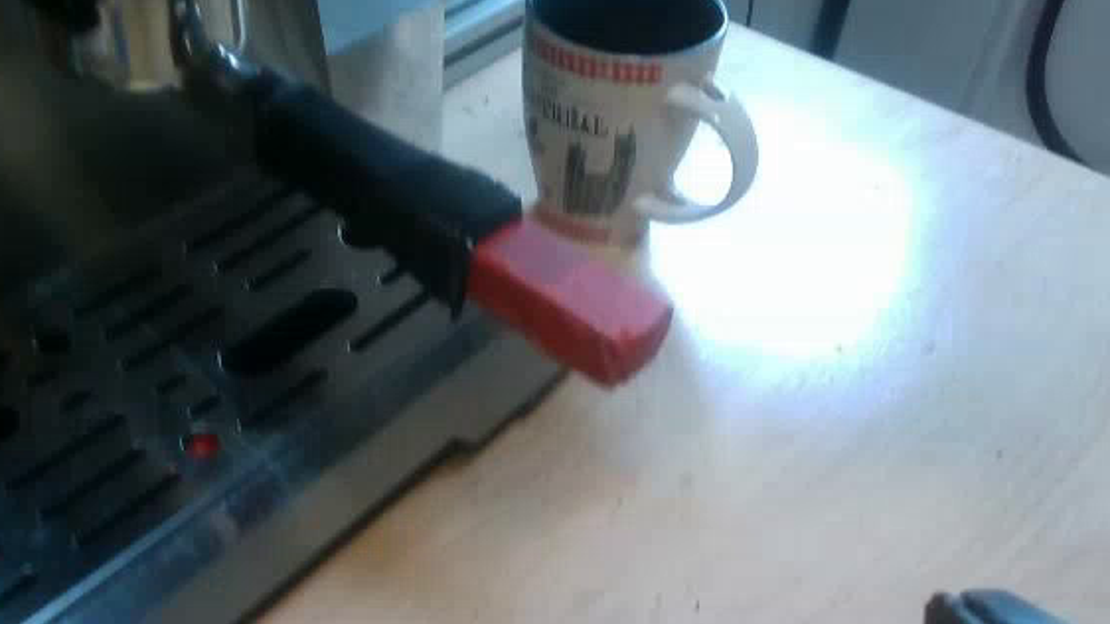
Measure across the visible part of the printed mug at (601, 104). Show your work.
Physical size ≈ 7.9 cm
Opposite edges: (524, 117), (717, 86)
Size in pixels = √((717 − 524)² + (117 − 86)²) = 195 px
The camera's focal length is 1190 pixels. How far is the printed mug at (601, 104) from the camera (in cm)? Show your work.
Distance = focal length × physical size / size in pixels = 1190 × 7.9 / 195 = 48.2 cm
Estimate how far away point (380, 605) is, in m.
0.386
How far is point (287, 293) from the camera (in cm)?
40.7
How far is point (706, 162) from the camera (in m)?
0.583
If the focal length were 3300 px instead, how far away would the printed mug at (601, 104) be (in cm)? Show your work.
Distance = focal length × physical size / size in pixels = 3300 × 7.9 / 195 = 133.7 cm
